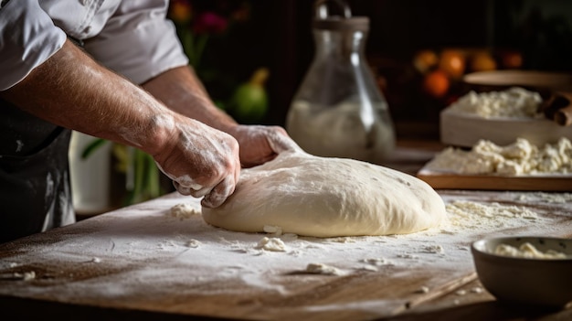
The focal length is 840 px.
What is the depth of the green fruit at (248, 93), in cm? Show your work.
Endpoints: (256, 69), (256, 120)
Actual size ≈ 22.4 cm
Size in pixels = 120 - 69 = 51 px
Depth = focal length · actual size / size in pixels = 840 · 22.4 / 51 = 368.9 cm
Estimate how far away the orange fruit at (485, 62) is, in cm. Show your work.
Endpoints: (470, 64), (496, 64)
Actual size ≈ 9.7 cm
Size in pixels = 496 - 470 = 26 px
Depth = focal length · actual size / size in pixels = 840 · 9.7 / 26 = 313.4 cm
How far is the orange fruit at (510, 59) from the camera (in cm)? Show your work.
Endpoints: (501, 59), (522, 59)
Actual size ≈ 8.5 cm
Size in pixels = 522 - 501 = 21 px
Depth = focal length · actual size / size in pixels = 840 · 8.5 / 21 = 340.0 cm
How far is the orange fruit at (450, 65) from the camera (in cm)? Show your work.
Endpoints: (454, 48), (454, 78)
Actual size ≈ 11.1 cm
Size in pixels = 78 - 48 = 30 px
Depth = focal length · actual size / size in pixels = 840 · 11.1 / 30 = 310.8 cm
